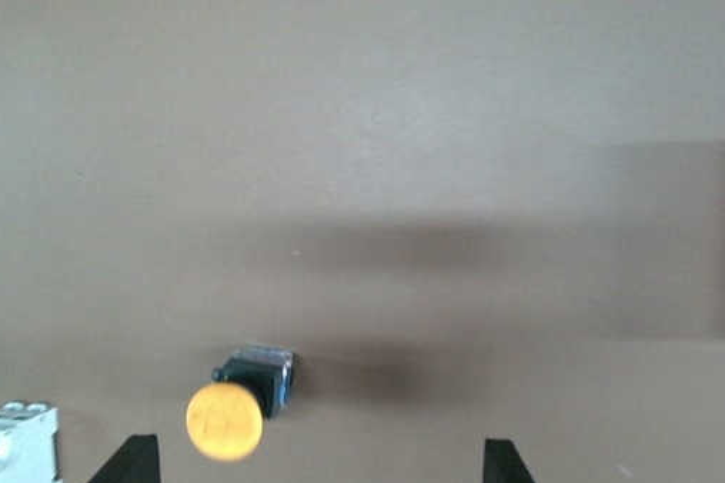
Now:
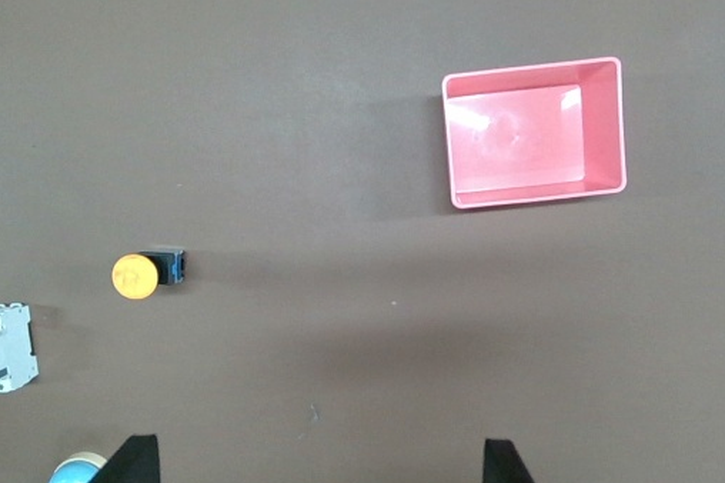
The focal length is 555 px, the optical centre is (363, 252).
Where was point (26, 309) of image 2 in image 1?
[52, 414]
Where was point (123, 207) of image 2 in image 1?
[208, 278]
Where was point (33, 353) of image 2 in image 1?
[57, 478]
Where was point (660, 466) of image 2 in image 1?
out of view
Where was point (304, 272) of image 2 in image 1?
[486, 407]
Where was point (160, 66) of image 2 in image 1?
[287, 59]
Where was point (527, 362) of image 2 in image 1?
out of view
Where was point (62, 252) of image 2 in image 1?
[111, 335]
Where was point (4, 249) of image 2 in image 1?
[29, 321]
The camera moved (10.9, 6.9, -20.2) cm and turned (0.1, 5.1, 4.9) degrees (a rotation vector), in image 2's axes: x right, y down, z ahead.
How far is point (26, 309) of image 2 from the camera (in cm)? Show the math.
Same point in image 1: (52, 414)
Lens distortion: small
Corrected for the turn = (52, 414) rotated by (-0.1, -5.1, -4.9) degrees = (0, 454)
Disparity in y = 454 - 309 = 145 px
Pixels from centre = 454 - 252 = 202 px
Depth = (focal length * move down - pixels from centre * move ahead) / disparity = (555 * 6.9 - 202 * (-20.2)) / 145 = (3829.5 - (-4080.4)) / 145 = 7909.9 / 145 = 54.6 cm
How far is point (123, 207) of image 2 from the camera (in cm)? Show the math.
Same point in image 1: (208, 278)
Lens distortion: small
Corrected for the turn = (208, 278) rotated by (-0.1, -5.1, -4.9) degrees = (156, 295)
Disparity in y = 295 - 207 = 88 px
Pixels from centre = 295 - 252 = 43 px
Depth = (focal length * move down - pixels from centre * move ahead) / disparity = (555 * 6.9 - 43 * (-20.2)) / 88 = (3829.5 - (-868.6)) / 88 = 4698.1 / 88 = 53.4 cm
